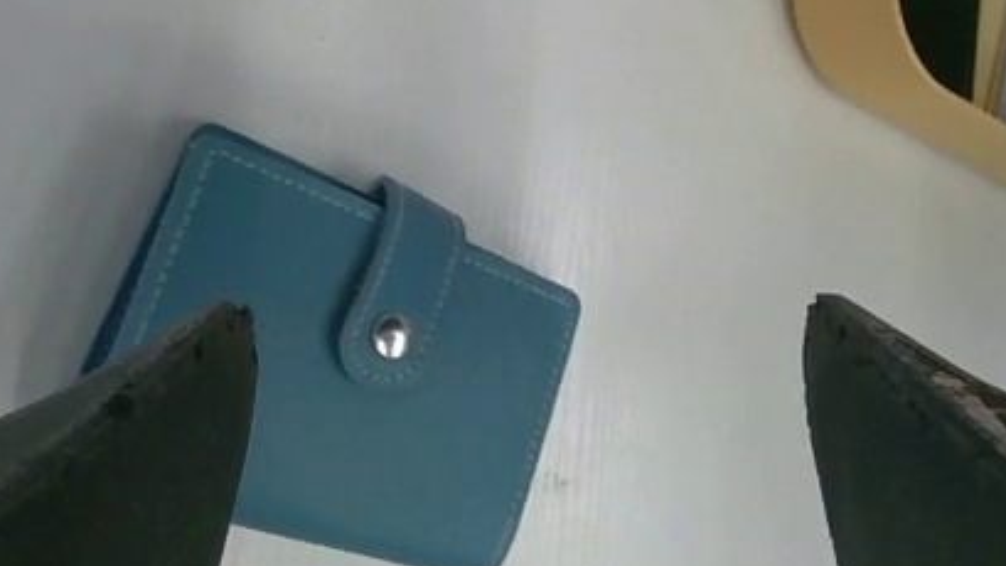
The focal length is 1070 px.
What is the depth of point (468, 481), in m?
0.244
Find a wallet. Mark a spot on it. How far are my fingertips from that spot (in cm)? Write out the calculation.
Where the fingertips would meet: pixel (524, 324), depth ≈ 14.9 cm
Wallet: pixel (409, 328), depth ≈ 22.9 cm
Ahead = object depth - fingertip depth = 22.9 - 14.9 = 8.0 cm
Right of the fingertips ≈ -2.6 cm
Down from the fingertips ≈ 1.1 cm
Distance = sqrt(ahead^2 + right^2 + down^2) = sqrt(8.0^2 + (-2.6)^2 + 1.1^2) = 8.5 cm
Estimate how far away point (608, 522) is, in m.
0.296
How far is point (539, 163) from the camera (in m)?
0.278
